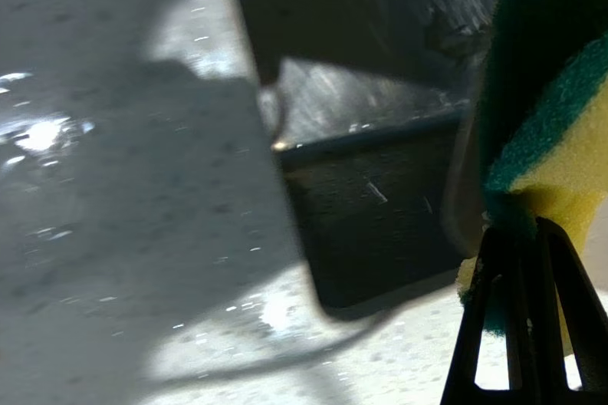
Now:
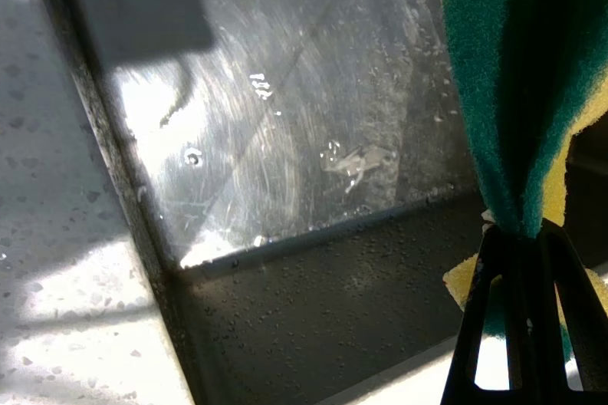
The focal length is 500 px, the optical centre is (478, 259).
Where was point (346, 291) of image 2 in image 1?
[457, 175]
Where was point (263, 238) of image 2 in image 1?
[358, 125]
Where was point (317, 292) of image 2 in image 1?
[423, 176]
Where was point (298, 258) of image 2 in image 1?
[398, 148]
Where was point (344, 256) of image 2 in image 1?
[450, 146]
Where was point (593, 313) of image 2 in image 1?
on the gripper
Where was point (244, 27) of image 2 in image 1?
out of view
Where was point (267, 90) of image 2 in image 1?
out of view
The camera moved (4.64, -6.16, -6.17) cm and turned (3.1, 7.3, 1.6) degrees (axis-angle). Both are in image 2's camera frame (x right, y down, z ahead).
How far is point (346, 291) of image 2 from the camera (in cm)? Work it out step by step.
Same point in image 1: (457, 175)
Lens distortion: small
With the camera's turn undone = (457, 175) rotated by (-3.1, -7.3, -1.6) degrees = (391, 203)
Shift in y = 203 − 291 = -88 px
Pixels from centre = 203 − 259 = -56 px
Depth = (focal length × move down − pixels from centre × move ahead) ÷ shift = (500 × (-6.16) − (-56) × (-6.17)) ÷ (-88) = (-3080 − 345.52) ÷ (-88) = -3425.52 ÷ (-88) = 38.9 cm
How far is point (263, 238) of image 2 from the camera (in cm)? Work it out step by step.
Same point in image 1: (358, 125)
Lens distortion: small
With the camera's turn undone = (358, 125) rotated by (-3.1, -7.3, -1.6) degrees = (287, 153)
Shift in y = 153 − 238 = -85 px
Pixels from centre = 153 − 259 = -106 px
Depth = (focal length × move down − pixels from centre × move ahead) ÷ shift = (500 × (-6.16) − (-106) × (-6.17)) ÷ (-85) = (-3080 − 654.02) ÷ (-85) = -3734.02 ÷ (-85) = 43.9 cm
